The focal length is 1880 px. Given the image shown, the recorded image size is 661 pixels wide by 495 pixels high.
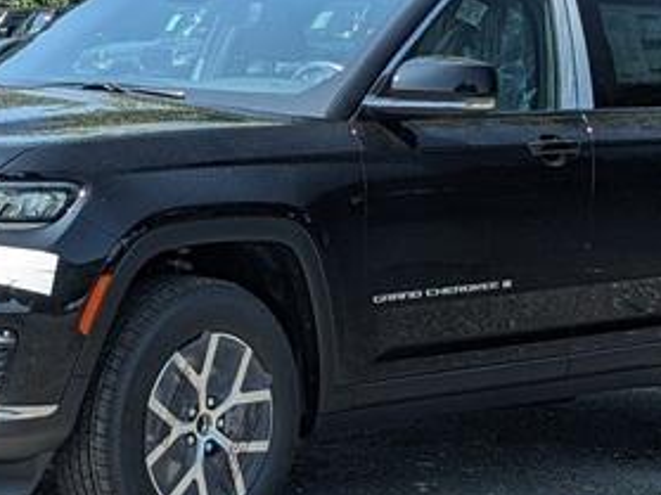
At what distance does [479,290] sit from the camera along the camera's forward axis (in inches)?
239

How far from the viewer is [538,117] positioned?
6352 mm

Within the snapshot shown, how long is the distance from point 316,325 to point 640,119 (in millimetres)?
1715

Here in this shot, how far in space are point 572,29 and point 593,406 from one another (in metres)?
2.42

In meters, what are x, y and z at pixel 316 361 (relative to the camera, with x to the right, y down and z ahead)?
(-0.04, 0.34, 5.69)

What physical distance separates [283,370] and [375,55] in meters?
1.10

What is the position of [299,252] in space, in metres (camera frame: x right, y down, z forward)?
(-0.09, 0.01, 5.52)

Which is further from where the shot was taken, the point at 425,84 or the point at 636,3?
the point at 636,3

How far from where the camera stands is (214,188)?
17.4 ft

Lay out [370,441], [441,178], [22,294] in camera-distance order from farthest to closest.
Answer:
1. [370,441]
2. [441,178]
3. [22,294]

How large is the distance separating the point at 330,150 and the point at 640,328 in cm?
164

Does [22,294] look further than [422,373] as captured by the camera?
No

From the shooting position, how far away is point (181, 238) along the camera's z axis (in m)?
5.22

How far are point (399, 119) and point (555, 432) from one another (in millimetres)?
2375

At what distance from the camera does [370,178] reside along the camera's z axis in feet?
18.8

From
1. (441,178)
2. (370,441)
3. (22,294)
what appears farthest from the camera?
(370,441)

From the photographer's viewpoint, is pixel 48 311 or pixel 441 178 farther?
pixel 441 178

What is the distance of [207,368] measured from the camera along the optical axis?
5310mm

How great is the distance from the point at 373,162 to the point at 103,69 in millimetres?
1124

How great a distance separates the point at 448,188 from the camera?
595 cm

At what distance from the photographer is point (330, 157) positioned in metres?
5.63

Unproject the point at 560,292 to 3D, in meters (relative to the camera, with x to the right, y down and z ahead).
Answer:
(0.77, 0.15, 6.35)

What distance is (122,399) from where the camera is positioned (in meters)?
5.11
